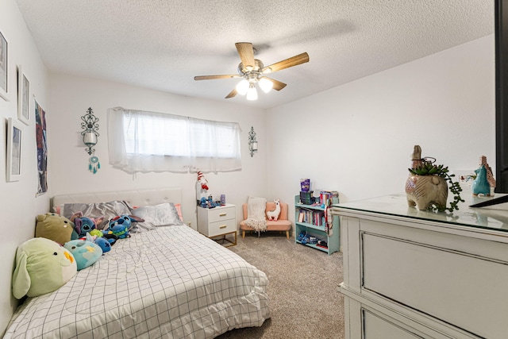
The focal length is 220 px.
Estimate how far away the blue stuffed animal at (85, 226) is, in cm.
229.8
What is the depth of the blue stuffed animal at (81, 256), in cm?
179.2
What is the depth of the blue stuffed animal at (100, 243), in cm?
205.3
